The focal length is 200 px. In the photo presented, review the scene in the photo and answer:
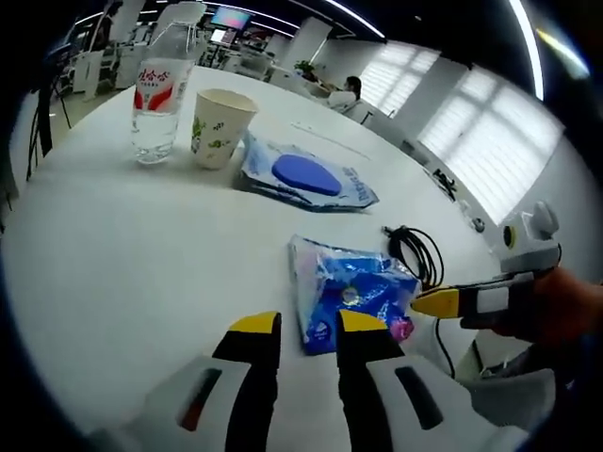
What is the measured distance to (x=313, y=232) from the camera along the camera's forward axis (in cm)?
22.1

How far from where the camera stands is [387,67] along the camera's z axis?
118.30 inches

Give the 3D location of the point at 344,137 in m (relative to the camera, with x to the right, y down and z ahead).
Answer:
(0.121, -0.294, 0.619)

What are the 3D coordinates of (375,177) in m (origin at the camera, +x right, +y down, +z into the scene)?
(0.170, -0.118, 0.474)

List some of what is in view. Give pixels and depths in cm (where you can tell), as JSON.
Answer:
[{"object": "blue pouch", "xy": [303, 175], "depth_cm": 27.1}, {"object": "paper cup", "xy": [220, 127], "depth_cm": 16.7}, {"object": "water bottle", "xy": [158, 99]}, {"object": "blue tissue pack", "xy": [350, 294], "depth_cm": 16.7}]

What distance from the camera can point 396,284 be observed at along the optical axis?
182mm

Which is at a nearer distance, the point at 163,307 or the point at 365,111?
the point at 163,307

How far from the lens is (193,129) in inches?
6.77

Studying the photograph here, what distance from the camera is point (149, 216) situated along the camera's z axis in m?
0.132

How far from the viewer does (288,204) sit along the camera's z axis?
0.232 metres

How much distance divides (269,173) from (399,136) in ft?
6.471

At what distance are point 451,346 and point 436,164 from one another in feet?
9.209

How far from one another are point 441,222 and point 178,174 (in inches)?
27.91

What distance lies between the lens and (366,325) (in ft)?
0.279

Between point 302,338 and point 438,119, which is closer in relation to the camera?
point 302,338

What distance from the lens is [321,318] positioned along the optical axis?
0.143 m

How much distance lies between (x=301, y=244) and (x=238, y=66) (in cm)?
324.8

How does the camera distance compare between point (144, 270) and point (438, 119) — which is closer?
point (144, 270)
